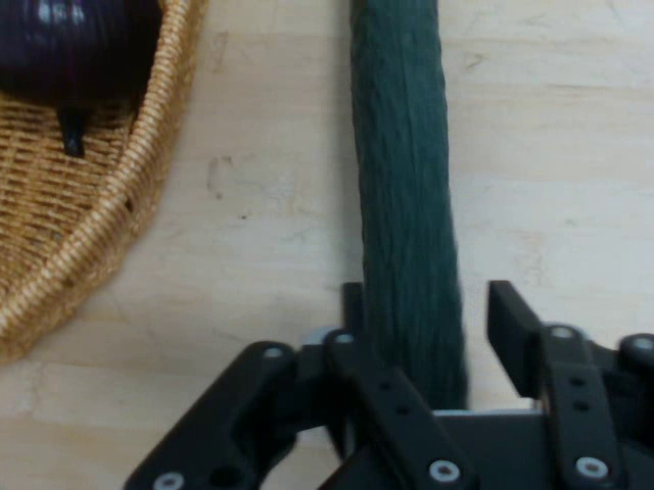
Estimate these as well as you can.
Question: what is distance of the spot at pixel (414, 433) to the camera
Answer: 10 centimetres

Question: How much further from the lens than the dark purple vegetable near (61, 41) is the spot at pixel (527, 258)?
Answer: 4 centimetres

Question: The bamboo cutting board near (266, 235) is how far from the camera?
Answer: 28 centimetres

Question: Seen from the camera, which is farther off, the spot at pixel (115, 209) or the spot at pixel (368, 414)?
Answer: the spot at pixel (115, 209)

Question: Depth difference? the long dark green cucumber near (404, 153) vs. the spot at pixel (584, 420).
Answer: 10 centimetres

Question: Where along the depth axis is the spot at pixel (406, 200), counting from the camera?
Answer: 20 centimetres

